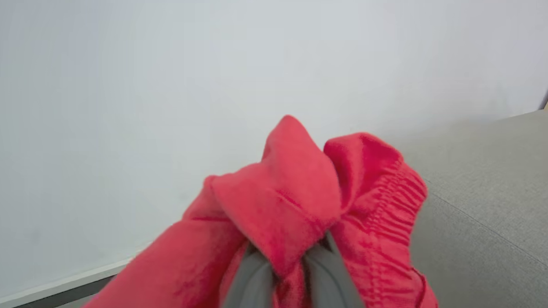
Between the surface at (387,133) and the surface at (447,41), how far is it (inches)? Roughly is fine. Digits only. 12
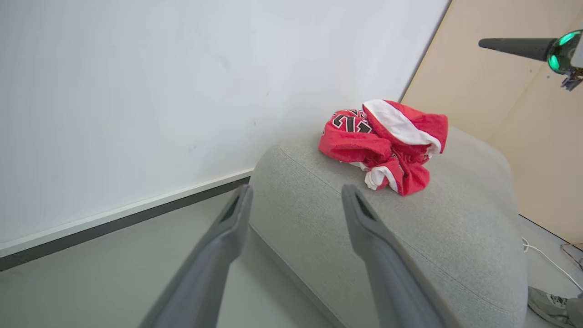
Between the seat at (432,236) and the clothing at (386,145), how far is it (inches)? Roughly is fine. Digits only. 7
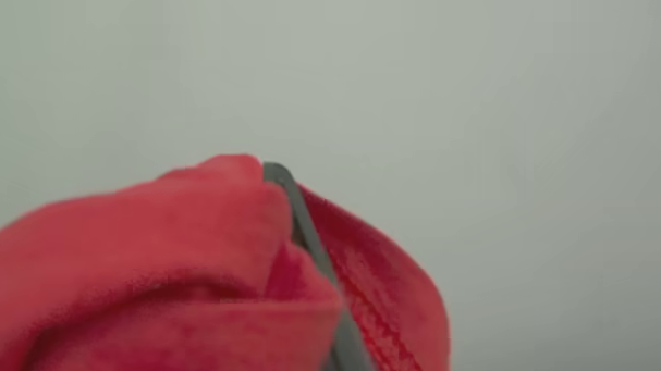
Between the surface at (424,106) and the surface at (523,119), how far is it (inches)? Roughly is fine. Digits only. 4
